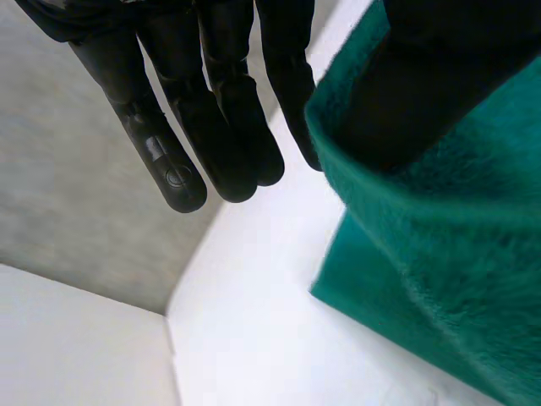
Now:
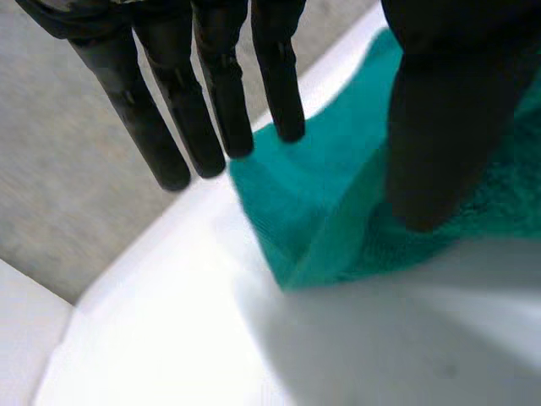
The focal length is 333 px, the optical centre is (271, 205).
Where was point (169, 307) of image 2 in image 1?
[269, 318]
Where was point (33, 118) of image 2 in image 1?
[86, 174]
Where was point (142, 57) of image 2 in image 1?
[159, 91]
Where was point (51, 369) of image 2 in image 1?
[178, 372]
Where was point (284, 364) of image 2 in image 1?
[387, 361]
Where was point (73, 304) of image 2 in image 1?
[164, 314]
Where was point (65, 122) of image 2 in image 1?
[112, 169]
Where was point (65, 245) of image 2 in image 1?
[143, 269]
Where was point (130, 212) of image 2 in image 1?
[186, 228]
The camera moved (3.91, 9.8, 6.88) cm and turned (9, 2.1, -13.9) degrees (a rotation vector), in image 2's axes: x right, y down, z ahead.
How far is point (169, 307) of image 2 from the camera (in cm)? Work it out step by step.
In image 1: (269, 318)
Lens distortion: small
Without the rotation = (269, 318) rotated by (-9, -2.1, 13.9) degrees = (221, 374)
Shift in y = 374 - 307 = 67 px
Pixels from centre = 374 - 205 = 169 px
Depth = (focal length * move down - pixels from centre * move ahead) / shift = (333 * 9.8 - 169 * 6.88) / 67 = (3263.4 - 1162.72) / 67 = 2100.68 / 67 = 31.4 cm
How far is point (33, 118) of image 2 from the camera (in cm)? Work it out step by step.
In image 1: (86, 174)
Lens distortion: small
Without the rotation = (86, 174) rotated by (-9, -2.1, 13.9) degrees = (79, 180)
Shift in y = 180 - 118 = 62 px
Pixels from centre = 180 - 205 = -25 px
Depth = (focal length * move down - pixels from centre * move ahead) / shift = (333 * 9.8 - (-25) * 6.88) / 62 = (3263.4 - (-172)) / 62 = 3435.4 / 62 = 55.4 cm
